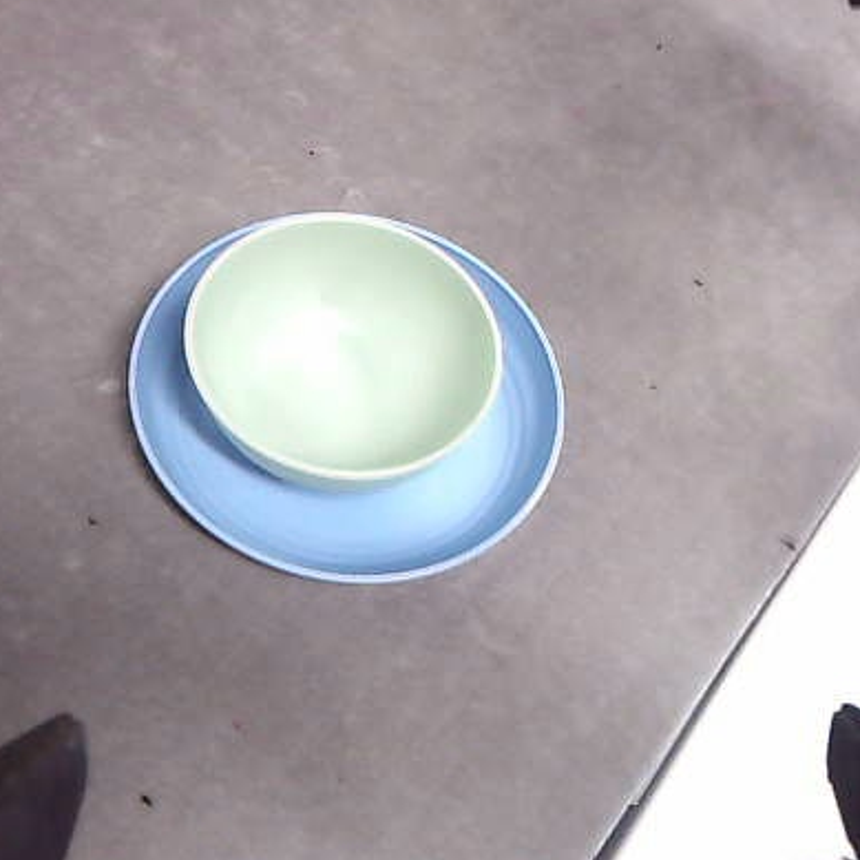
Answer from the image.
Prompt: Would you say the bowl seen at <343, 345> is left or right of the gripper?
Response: Pretty sure it's left.

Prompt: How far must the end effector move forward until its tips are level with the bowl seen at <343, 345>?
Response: Around 380 millimeters to go.

